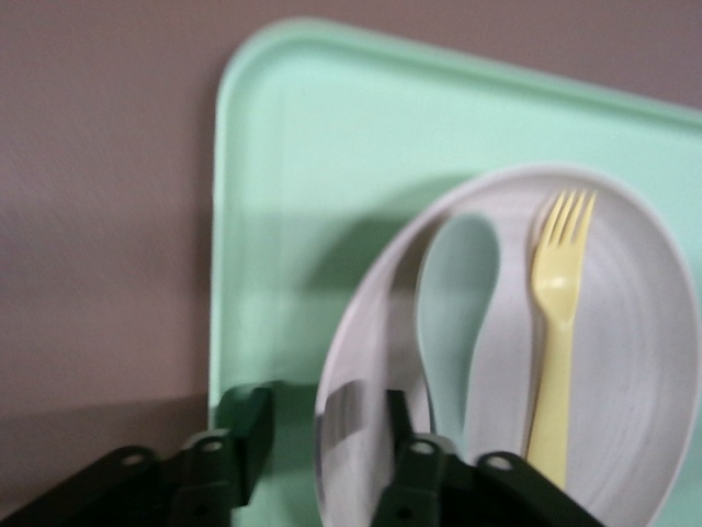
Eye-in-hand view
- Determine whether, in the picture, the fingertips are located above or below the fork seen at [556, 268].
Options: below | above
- below
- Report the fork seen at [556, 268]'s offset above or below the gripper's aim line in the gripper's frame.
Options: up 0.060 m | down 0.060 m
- up 0.060 m
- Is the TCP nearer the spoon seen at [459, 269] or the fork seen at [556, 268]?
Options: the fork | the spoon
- the spoon
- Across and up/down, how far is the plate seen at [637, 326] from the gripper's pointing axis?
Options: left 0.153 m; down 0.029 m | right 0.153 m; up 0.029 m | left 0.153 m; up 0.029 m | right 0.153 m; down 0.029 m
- right 0.153 m; up 0.029 m
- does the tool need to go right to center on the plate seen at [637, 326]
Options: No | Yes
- Yes
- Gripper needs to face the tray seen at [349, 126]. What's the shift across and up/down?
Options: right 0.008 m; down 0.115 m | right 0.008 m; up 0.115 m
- right 0.008 m; up 0.115 m
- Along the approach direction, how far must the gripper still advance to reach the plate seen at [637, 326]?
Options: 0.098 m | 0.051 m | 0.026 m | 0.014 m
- 0.051 m
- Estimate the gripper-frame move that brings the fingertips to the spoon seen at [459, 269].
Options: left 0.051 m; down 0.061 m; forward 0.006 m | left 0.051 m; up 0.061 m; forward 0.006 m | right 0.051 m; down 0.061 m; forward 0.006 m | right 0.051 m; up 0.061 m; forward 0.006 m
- right 0.051 m; up 0.061 m; forward 0.006 m
